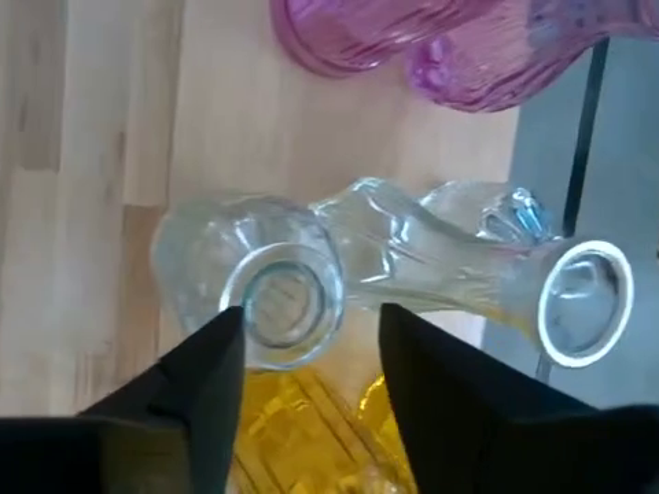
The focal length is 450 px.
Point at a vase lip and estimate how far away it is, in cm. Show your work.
Pixel: (575, 247)
Edge pixels: (570, 366), (599, 241)
Size in the image = sqrt((599 - 570)^2 + (366 - 241)^2) = 128 px
Actual size: about 3.5 cm
Distance = focal length * actual size / size in the image = 450 * 3.5 / 128 = 12.3 cm
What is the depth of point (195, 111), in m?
0.199
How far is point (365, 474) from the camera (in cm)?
15.7
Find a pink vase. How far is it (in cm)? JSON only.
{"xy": [485, 66], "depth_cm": 18.6}
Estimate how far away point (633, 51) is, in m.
1.606
